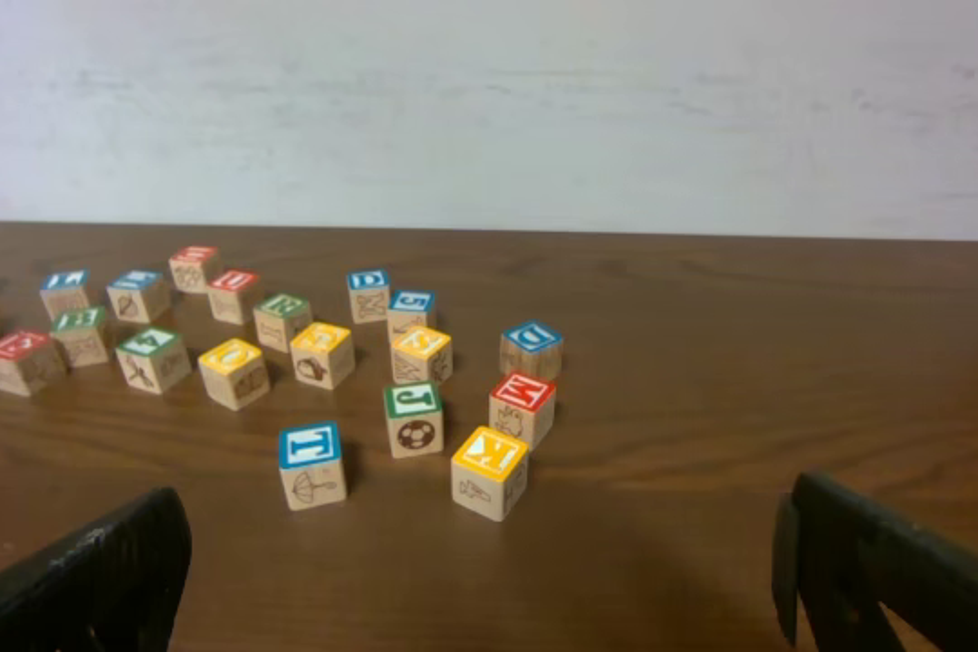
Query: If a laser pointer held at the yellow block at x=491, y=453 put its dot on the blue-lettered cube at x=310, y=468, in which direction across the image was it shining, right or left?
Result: Left
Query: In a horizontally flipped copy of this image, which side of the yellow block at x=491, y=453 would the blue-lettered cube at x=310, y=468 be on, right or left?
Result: Right
